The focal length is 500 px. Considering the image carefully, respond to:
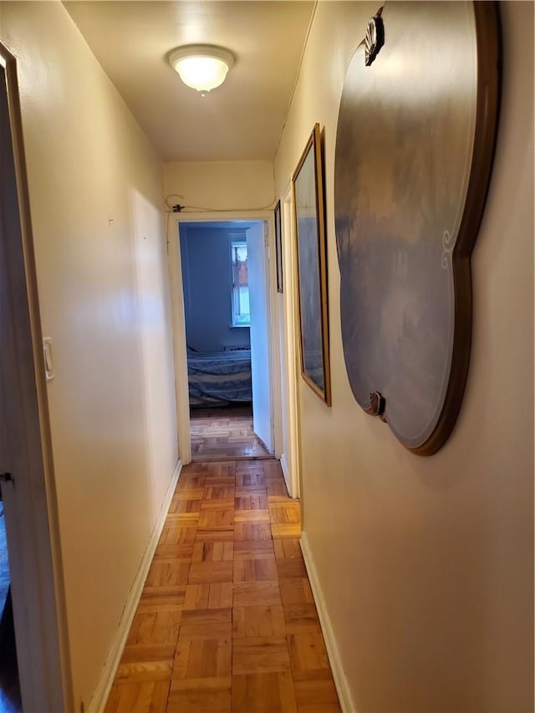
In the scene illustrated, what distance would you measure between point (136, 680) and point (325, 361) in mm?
1291

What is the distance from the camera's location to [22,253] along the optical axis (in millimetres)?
1192

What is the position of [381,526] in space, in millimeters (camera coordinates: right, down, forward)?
(248, 368, 1077)

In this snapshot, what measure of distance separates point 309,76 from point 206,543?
224 centimetres

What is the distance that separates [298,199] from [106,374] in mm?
1057

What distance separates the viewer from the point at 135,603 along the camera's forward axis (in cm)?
212

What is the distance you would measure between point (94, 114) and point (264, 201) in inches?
74.3

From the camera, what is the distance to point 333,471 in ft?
5.47

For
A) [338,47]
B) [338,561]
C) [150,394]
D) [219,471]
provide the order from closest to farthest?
[338,47], [338,561], [150,394], [219,471]

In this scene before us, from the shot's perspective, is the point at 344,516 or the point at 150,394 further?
the point at 150,394

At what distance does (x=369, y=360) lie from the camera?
1.04 m

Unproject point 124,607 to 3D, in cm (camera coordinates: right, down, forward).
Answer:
(-57, 100, 198)

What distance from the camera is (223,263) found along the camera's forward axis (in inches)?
271

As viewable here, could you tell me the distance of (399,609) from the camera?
0.97m

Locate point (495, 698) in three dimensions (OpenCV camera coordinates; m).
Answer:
(0.27, 0.40, 0.58)

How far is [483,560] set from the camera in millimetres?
602

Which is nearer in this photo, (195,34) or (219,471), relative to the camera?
(195,34)

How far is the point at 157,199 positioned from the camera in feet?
10.7

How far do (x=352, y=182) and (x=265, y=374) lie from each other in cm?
297

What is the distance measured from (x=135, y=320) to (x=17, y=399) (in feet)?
3.90

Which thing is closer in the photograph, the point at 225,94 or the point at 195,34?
the point at 195,34

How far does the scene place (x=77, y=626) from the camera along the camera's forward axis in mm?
1445

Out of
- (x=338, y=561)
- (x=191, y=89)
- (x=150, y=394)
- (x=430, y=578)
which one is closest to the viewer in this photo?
(x=430, y=578)
